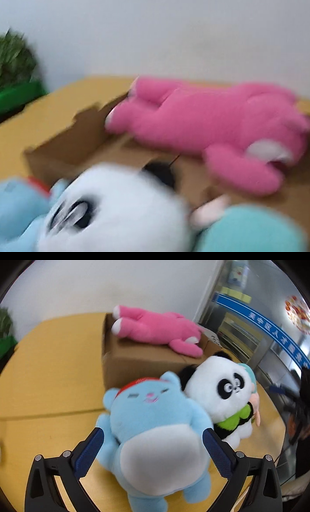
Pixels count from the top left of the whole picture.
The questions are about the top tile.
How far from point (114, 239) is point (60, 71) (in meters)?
1.29

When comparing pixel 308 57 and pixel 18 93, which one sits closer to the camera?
pixel 308 57

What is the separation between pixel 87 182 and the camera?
23.2 cm

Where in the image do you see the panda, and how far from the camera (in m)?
(105, 242), 0.184 m

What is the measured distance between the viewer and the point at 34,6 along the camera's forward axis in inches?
47.60

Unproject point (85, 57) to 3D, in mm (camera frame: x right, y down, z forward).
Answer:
(-315, -338, 1231)

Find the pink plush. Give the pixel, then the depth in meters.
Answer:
(215,123), 0.454 meters

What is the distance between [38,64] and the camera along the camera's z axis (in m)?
1.38

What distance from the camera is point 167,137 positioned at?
1.628 feet

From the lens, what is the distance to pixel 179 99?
50.5cm

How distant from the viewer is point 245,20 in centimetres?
85.9

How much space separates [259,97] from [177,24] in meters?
0.63

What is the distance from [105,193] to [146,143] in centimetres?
32.9

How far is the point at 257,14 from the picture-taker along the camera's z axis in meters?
0.83

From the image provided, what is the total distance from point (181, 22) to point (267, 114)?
671 millimetres

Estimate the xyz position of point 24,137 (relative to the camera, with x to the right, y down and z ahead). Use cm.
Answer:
(-35.2, 2.1, 68.0)

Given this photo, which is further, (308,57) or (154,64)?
(154,64)

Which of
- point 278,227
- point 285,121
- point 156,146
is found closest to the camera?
point 278,227

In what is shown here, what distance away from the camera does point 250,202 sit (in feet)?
1.24
